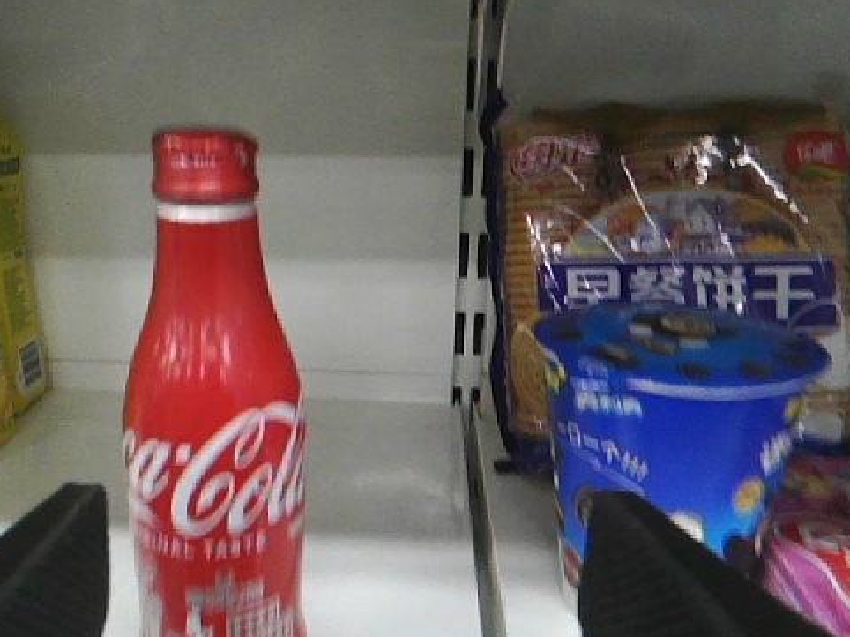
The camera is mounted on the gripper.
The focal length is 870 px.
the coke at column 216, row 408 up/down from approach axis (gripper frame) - Down 1 in
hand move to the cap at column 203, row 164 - Left 1 in, then up 1 in, then forward 5 in
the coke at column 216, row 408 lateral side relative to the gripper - Left
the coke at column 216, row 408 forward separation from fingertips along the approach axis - 4 in
